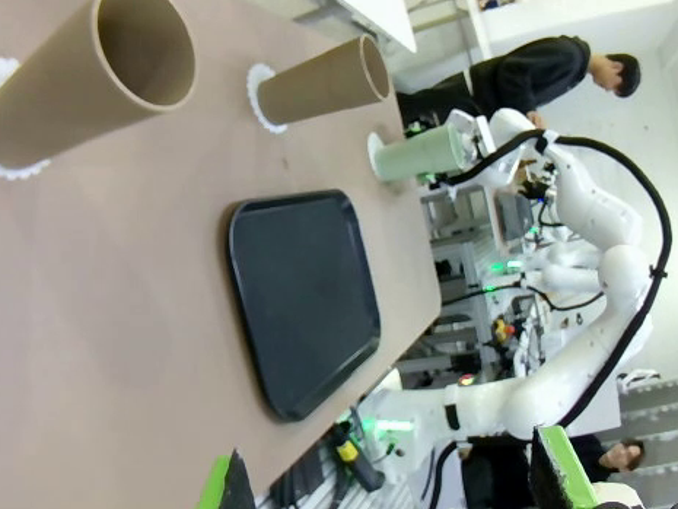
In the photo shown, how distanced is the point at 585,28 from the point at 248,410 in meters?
4.110

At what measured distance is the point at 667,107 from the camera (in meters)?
4.053

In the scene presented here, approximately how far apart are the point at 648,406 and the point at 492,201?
3.429 m

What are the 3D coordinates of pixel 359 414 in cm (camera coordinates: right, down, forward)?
(4.1, 33.3, 107.4)

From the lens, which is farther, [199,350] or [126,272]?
[199,350]

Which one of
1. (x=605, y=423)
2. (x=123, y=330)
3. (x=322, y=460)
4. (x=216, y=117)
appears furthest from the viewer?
(x=605, y=423)

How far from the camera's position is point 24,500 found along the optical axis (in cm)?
29.6

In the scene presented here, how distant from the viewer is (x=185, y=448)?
0.450 m

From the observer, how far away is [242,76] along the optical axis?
0.640 meters

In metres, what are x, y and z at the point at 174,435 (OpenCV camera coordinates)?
(-0.148, 0.161, 0.443)

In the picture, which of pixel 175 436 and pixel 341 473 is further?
pixel 341 473

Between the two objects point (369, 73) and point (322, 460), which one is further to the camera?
point (322, 460)

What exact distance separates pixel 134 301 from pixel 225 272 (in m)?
0.133

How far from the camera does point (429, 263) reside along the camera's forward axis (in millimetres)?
1209

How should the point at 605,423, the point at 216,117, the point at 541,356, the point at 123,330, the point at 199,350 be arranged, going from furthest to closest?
the point at 541,356 > the point at 605,423 > the point at 216,117 > the point at 199,350 > the point at 123,330

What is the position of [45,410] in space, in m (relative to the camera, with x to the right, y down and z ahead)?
(-0.212, 0.112, 0.333)

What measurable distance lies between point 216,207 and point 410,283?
583 millimetres

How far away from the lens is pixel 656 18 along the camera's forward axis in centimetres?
342.1

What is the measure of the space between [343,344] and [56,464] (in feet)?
1.582

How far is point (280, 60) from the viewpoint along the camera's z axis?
737 millimetres

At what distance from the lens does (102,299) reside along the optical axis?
40.4 cm

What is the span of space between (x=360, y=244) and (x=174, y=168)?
40.6cm

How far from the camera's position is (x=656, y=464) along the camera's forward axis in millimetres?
3644
